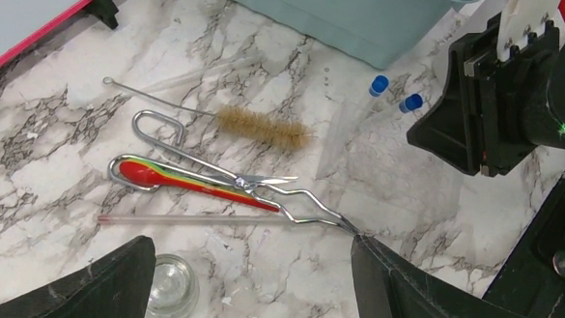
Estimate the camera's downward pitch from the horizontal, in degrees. 63
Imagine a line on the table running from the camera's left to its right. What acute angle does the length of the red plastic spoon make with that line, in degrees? 7
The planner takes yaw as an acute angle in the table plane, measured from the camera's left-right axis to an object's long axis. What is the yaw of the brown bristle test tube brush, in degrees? 12
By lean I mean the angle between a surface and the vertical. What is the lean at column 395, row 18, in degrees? 9
